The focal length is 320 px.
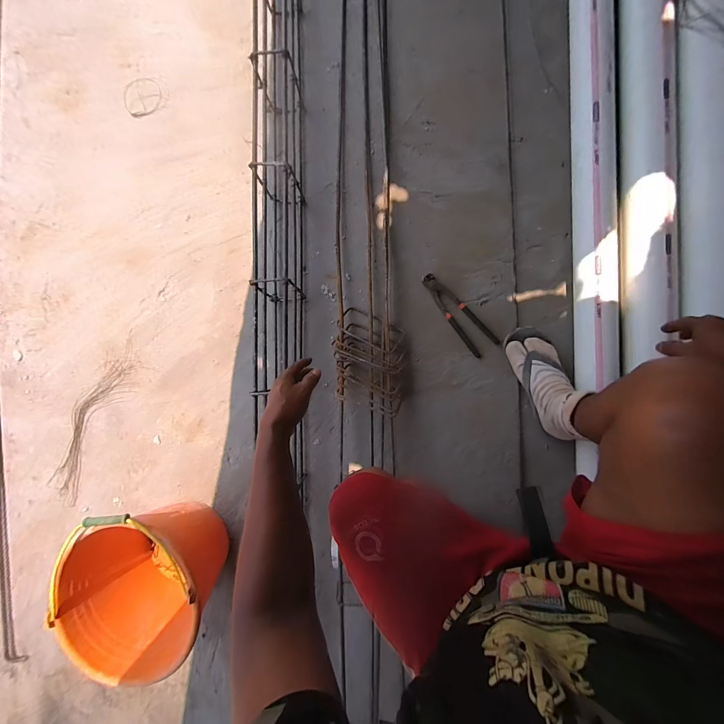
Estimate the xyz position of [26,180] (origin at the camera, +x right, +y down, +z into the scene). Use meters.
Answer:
(-0.950, -0.514, 0.917)

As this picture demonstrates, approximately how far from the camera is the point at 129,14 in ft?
2.920

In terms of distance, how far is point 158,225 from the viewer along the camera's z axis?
2.887 feet

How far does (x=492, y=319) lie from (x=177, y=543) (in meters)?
0.904

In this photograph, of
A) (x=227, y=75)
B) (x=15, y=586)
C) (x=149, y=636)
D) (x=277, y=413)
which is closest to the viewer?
(x=277, y=413)

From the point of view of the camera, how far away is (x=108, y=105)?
892 millimetres

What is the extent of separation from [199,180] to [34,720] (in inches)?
66.68

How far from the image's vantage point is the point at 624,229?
0.722 meters

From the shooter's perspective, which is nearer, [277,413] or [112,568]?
[277,413]

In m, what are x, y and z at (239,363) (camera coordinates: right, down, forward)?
(-0.324, 0.003, 0.857)

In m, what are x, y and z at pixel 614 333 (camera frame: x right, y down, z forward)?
(0.542, -0.061, 0.697)

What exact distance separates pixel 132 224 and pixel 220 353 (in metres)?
0.434

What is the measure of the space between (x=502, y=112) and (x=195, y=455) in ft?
3.870

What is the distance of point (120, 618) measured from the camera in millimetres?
783

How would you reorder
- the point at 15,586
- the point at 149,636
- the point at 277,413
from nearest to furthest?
the point at 277,413 < the point at 149,636 < the point at 15,586

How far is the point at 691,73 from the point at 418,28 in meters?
0.613

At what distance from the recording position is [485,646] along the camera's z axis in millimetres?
286

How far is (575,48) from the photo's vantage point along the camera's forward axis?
2.414 ft

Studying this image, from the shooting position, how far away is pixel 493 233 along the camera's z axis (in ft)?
2.609

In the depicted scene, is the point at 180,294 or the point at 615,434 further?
the point at 180,294

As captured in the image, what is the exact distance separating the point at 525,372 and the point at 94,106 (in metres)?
1.342

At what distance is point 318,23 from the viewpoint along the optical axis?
0.834 meters

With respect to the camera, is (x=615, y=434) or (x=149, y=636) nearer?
(x=615, y=434)
